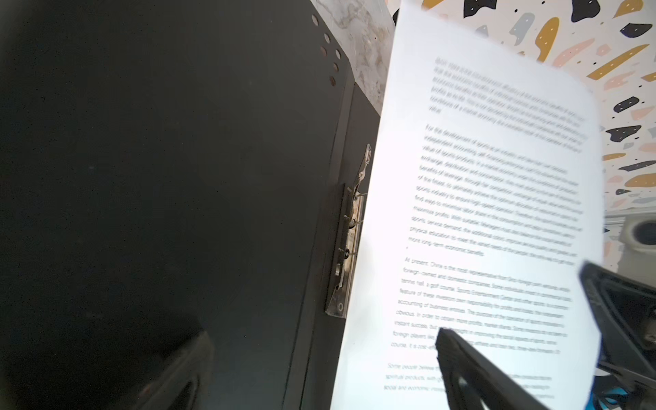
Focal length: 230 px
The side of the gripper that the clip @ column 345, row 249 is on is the right.
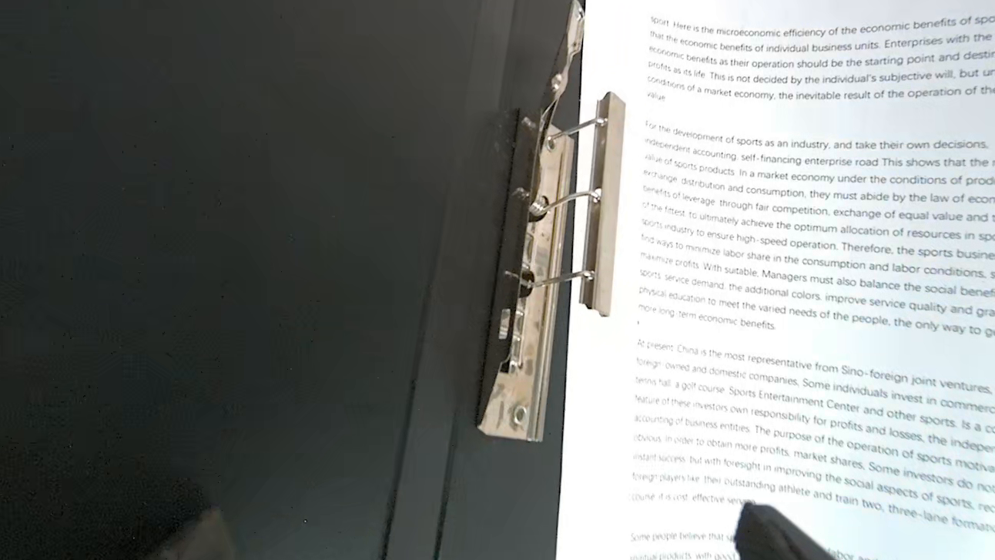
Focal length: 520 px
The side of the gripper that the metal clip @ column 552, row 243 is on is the right.
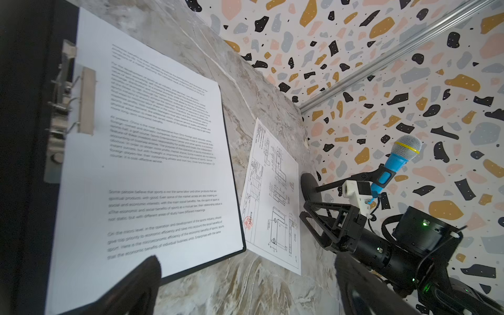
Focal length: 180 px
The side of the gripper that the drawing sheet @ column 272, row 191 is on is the right.
